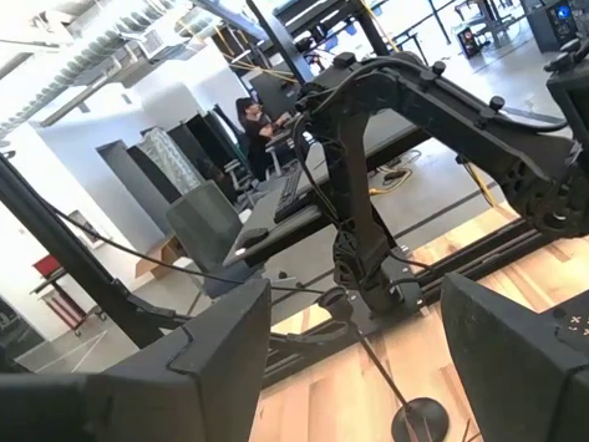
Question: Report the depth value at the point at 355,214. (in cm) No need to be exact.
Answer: roughly 54 cm

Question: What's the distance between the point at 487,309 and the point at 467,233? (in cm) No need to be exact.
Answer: roughly 70 cm

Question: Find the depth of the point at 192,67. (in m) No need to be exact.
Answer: roughly 5.21 m

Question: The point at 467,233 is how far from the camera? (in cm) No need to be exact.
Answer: roughly 72 cm

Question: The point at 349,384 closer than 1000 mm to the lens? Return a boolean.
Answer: true

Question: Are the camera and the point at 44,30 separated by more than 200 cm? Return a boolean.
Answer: true

